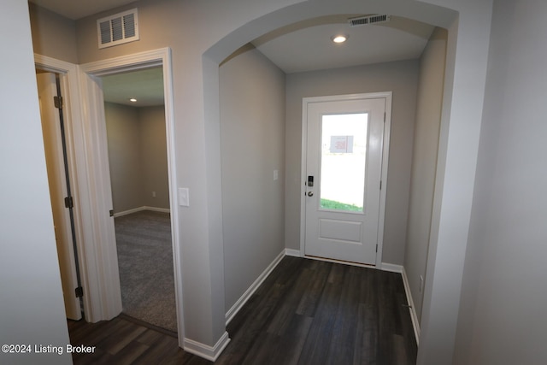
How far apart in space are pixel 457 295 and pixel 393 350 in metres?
0.92

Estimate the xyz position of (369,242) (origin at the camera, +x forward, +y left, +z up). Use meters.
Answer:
(3.14, -1.24, -0.77)

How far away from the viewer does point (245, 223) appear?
2438mm

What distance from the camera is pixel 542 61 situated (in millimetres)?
786

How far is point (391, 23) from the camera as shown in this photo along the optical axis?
6.39 ft

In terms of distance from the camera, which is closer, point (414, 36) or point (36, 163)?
point (36, 163)

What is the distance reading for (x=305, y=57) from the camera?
104 inches

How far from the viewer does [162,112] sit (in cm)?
568

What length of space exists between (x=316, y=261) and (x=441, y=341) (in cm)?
203

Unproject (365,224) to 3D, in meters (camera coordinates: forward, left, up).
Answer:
(3.13, -1.19, -0.54)

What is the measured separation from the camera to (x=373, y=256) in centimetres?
315

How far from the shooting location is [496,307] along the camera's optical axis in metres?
0.98

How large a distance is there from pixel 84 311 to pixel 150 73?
289cm

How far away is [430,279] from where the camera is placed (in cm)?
137

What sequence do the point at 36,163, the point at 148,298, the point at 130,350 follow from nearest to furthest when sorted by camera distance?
the point at 36,163 → the point at 130,350 → the point at 148,298

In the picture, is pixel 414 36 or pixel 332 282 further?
pixel 332 282

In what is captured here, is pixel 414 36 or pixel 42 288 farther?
pixel 414 36

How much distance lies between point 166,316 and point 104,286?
0.61m

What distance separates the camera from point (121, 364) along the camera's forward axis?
1763 millimetres

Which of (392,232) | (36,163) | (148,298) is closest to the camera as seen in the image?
(36,163)

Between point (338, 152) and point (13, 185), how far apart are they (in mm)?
2902

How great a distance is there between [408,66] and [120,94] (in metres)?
4.75

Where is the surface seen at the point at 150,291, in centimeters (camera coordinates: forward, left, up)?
(266, 134, -120)
